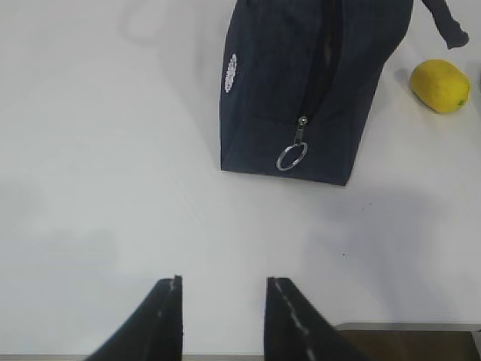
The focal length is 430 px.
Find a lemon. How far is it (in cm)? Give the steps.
Location: (439, 83)
Edges: (420, 65), (462, 106)
Size in pixels = sqrt((462 - 420)^2 + (106 - 65)^2) = 59 px
Real size: about 5.3 cm
Depth = focal length * real size / size in pixels = 430 * 5.3 / 59 = 38.6 cm
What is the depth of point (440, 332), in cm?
30.6
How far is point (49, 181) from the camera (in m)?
0.33
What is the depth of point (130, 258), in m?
0.30
